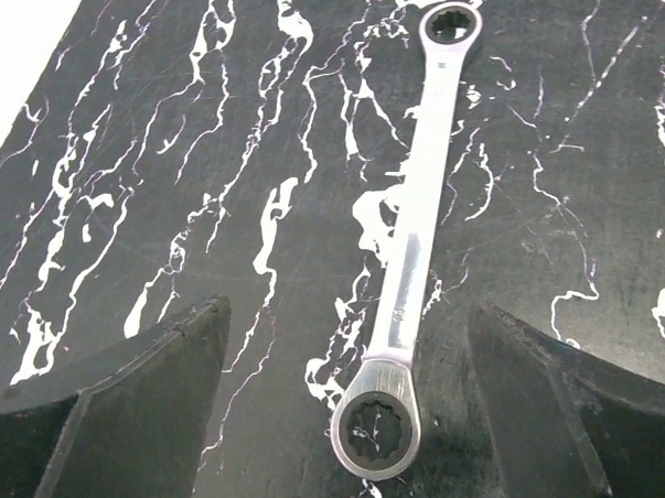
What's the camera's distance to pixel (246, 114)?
Depth: 26.9cm.

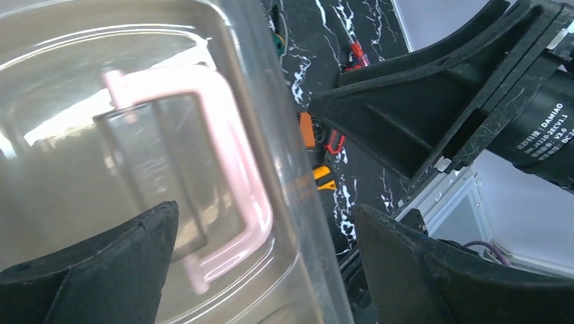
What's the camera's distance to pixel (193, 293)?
Depth: 17.2cm.

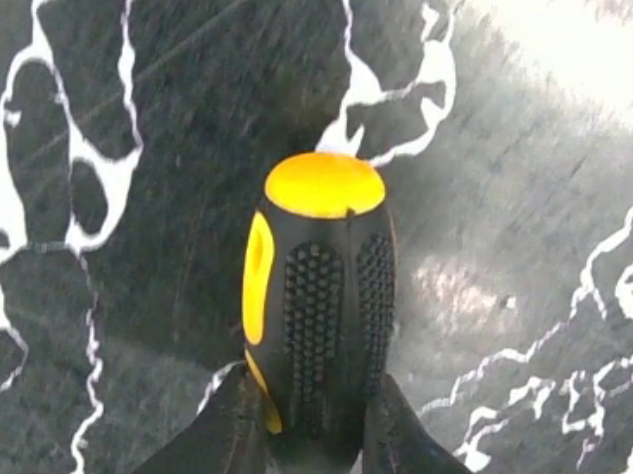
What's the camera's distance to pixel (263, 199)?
Depth: 11.7cm.

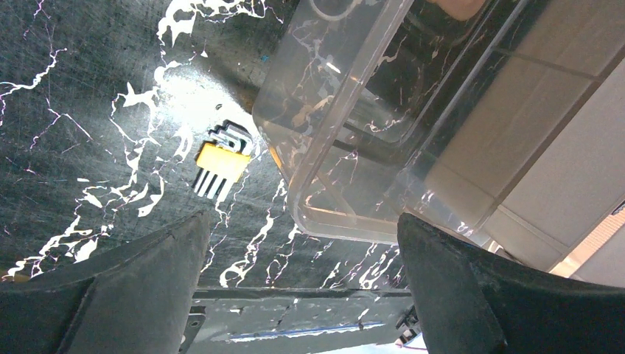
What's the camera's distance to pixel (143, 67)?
Depth: 17.8cm.

